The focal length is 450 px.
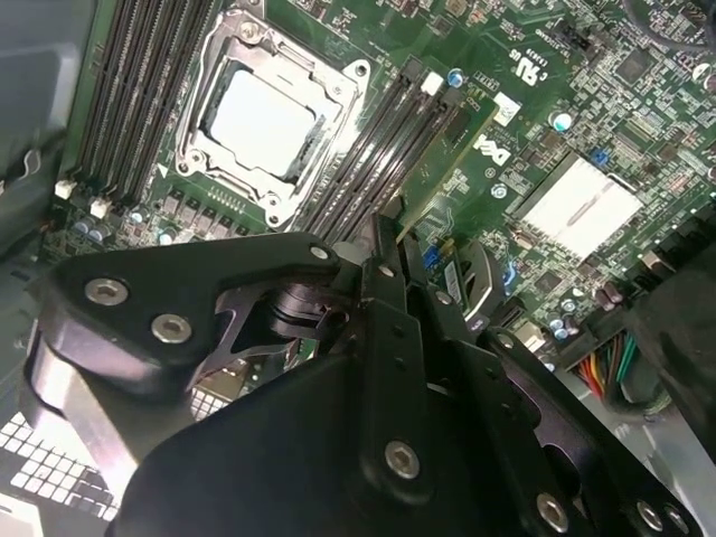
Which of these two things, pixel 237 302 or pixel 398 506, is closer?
pixel 398 506

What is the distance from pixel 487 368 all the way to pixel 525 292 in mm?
182

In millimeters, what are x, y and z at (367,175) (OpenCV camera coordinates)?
(6, -47, 233)

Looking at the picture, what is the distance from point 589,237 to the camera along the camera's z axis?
0.229 m

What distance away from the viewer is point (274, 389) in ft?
0.250

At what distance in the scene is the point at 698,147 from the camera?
0.694 feet

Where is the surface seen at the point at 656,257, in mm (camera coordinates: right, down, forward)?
(162, -4, 238)

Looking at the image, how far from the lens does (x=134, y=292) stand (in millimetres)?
76

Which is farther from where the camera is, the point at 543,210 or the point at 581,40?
the point at 543,210

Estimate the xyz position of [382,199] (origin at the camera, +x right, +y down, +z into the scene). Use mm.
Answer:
(14, -35, 239)

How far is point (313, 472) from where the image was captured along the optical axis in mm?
65

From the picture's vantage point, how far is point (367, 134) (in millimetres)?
222

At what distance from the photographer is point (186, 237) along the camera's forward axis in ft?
0.870

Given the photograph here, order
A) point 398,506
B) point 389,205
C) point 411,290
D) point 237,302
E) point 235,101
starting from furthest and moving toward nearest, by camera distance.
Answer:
1. point 235,101
2. point 389,205
3. point 411,290
4. point 237,302
5. point 398,506

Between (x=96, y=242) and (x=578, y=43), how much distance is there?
0.283 m

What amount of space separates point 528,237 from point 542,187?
0.032 metres

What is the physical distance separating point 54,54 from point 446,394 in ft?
0.750

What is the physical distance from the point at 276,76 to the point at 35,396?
172 mm

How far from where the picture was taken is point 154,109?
224 mm

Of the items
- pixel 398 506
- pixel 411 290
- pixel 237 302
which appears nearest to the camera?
pixel 398 506

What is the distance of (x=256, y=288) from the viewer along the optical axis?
99 millimetres

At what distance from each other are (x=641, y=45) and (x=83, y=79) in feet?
0.866
